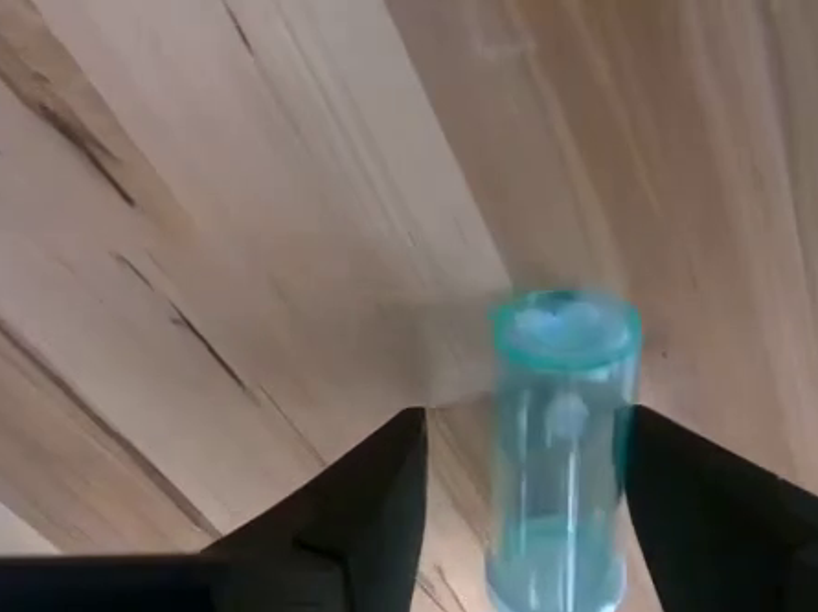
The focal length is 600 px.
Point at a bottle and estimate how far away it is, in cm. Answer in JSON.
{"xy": [565, 329], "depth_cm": 9.5}
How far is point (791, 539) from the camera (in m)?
0.060
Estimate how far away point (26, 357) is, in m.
0.113
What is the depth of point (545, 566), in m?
0.105
